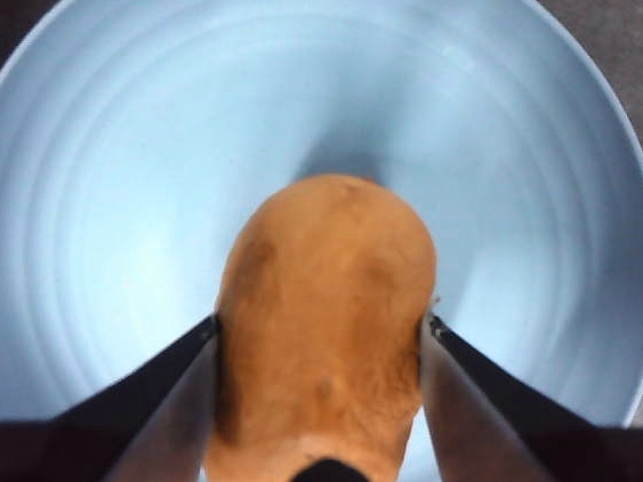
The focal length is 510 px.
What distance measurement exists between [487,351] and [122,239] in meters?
0.12

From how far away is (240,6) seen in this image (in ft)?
0.46

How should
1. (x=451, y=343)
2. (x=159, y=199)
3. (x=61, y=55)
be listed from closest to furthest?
1. (x=451, y=343)
2. (x=61, y=55)
3. (x=159, y=199)

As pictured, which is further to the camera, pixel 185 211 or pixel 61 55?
pixel 185 211

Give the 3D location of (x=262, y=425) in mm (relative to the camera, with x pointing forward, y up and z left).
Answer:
(106, -38, 12)

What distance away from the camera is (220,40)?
0.14 meters

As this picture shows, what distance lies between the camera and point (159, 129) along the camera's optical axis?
154 millimetres

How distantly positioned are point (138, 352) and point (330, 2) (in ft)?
0.41

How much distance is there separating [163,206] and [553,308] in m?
0.12

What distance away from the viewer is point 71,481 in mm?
63

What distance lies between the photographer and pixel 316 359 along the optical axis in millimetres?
106

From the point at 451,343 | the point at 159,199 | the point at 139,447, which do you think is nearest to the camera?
the point at 139,447

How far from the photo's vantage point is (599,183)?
14.5cm

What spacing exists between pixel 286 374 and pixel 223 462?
0.083 ft

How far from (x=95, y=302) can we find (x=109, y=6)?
0.09 meters

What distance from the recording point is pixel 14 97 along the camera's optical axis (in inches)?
5.44

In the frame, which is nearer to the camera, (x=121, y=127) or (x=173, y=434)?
(x=173, y=434)

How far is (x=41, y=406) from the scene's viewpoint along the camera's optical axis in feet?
0.54

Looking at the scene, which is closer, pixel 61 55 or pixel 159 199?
pixel 61 55

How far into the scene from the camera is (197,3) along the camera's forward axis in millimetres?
138

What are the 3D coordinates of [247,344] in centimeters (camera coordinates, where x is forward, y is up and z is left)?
(11.2, -2.2, 1.6)

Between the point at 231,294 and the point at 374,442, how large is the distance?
0.04 meters

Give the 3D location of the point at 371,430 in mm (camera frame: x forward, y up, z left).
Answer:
(107, -39, -10)
